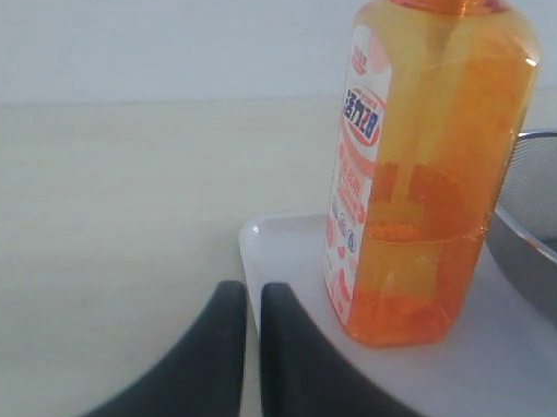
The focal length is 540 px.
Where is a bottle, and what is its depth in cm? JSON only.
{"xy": [445, 56], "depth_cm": 24.8}
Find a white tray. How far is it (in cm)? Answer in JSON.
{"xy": [508, 383], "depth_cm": 33.3}
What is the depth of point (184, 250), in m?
0.435
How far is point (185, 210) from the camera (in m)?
0.482
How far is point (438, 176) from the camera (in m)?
0.280
